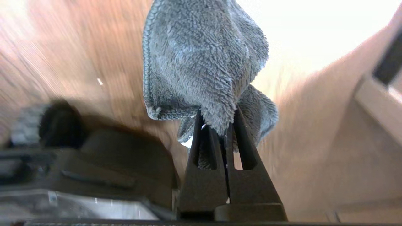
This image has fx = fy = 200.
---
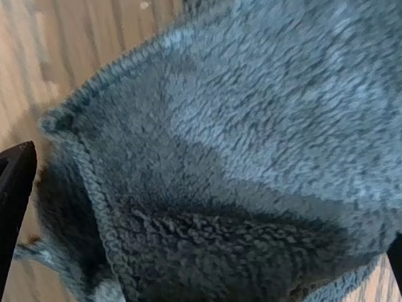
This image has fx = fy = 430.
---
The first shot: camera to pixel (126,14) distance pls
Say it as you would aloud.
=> Thirty-six centimetres
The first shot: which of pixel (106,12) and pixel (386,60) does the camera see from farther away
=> Pixel (386,60)
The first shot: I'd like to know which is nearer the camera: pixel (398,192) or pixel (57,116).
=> Pixel (57,116)
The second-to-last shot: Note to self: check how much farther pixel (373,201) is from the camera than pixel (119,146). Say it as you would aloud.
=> Thirty-six centimetres
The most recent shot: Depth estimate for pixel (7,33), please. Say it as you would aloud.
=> Eleven centimetres
